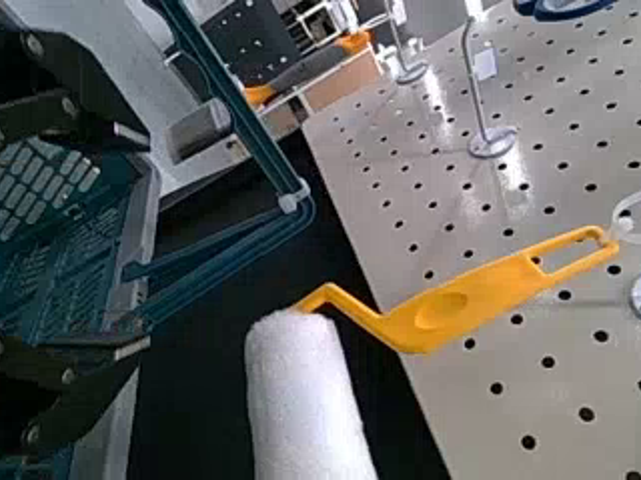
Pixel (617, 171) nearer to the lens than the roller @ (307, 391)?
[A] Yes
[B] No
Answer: B
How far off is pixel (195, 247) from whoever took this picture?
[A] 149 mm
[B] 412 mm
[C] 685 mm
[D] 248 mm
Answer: D
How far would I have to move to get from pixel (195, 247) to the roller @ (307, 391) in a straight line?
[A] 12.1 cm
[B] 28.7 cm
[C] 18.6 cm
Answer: A
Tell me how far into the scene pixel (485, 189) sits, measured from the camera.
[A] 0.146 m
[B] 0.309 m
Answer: B
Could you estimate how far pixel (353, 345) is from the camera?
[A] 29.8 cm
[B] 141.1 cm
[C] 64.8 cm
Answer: A
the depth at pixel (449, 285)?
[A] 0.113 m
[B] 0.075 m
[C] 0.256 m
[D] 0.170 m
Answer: D
